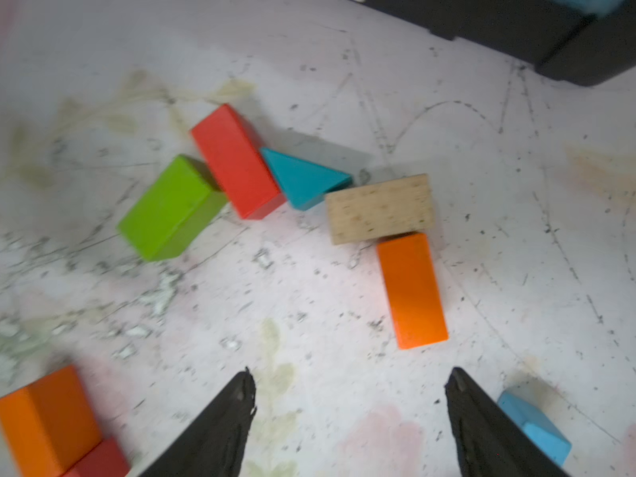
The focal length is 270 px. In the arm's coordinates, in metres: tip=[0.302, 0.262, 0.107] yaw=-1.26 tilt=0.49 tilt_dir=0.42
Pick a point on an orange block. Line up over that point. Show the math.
Orange block: pixel (404, 254)
Going straight down, the gripper lands at: (355, 315)
Gap right in the image ≈ 0.028 m
Gap up in the image ≈ 0.041 m
Image right, in the arm's axes = (cos(yaw), sin(yaw)) = (cos(-1.26), sin(-1.26)) = (0.306, -0.952)
Image up, in the arm's axes = (-sin(yaw), cos(yaw)) = (0.952, 0.306)
Move = gap right × image right + gap up × image up = 0.028 × (0.306, -0.952) + 0.041 × (0.952, 0.306) = (0.048, -0.014) m
Goal = tip + move = (0.302, 0.262) + (0.048, -0.014) = (0.350, 0.248) m
Length of the move = √(0.048² + (-0.014)²) = 0.050 m
Lined up to begin with (within 0.02 m)? 0.050 ≥ 0.02, so no
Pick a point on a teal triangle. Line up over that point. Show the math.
Teal triangle: pixel (306, 179)
Going straight down, the gripper lands at: (355, 315)
Gap right in the image ≈ -0.029 m
Gap up in the image ≈ 0.081 m
Image right, in the arm's axes = (cos(yaw), sin(yaw)) = (cos(-1.26), sin(-1.26)) = (0.306, -0.952)
Image up, in the arm's axes = (-sin(yaw), cos(yaw)) = (0.952, 0.306)
Move = gap right × image right + gap up × image up = -0.029 × (0.306, -0.952) + 0.081 × (0.952, 0.306) = (0.068, 0.052) m
Goal = tip + move = (0.302, 0.262) + (0.068, 0.052) = (0.370, 0.314) m
Length of the move = √(0.068² + 0.052²) = 0.086 m
Lined up to begin with (within 0.02 m)? 0.086 ≥ 0.02, so no
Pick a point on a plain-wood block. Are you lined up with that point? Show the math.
Plain-wood block: pixel (383, 209)
Going straight down, the gripper lands at: (355, 315)
Gap right in the image ≈ 0.017 m
Gap up in the image ≈ 0.065 m
Image right, in the arm's axes = (cos(yaw), sin(yaw)) = (cos(-1.26), sin(-1.26)) = (0.306, -0.952)
Image up, in the arm's axes = (-sin(yaw), cos(yaw)) = (0.952, 0.306)
Move = gap right × image right + gap up × image up = 0.017 × (0.306, -0.952) + 0.065 × (0.952, 0.306) = (0.067, 0.004) m
Goal = tip + move = (0.302, 0.262) + (0.067, 0.004) = (0.369, 0.266) m
Length of the move = √(0.067² + 0.004²) = 0.067 m
Lined up (within 0.02 m)? 0.067 ≥ 0.02, so no
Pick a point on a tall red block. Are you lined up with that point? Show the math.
Tall red block: pixel (229, 143)
Going straight down, the gripper lands at: (355, 315)
Gap right in the image ≈ -0.074 m
Gap up in the image ≈ 0.102 m
Image right, in the arm's axes = (cos(yaw), sin(yaw)) = (cos(-1.26), sin(-1.26)) = (0.306, -0.952)
Image up, in the arm's axes = (-sin(yaw), cos(yaw)) = (0.952, 0.306)
Move = gap right × image right + gap up × image up = -0.074 × (0.306, -0.952) + 0.102 × (0.952, 0.306) = (0.074, 0.102) m
Goal = tip + move = (0.302, 0.262) + (0.074, 0.102) = (0.376, 0.364) m
Length of the move = √(0.074² + 0.102²) = 0.126 m
Lined up (within 0.02 m)? 0.126 ≥ 0.02, so no
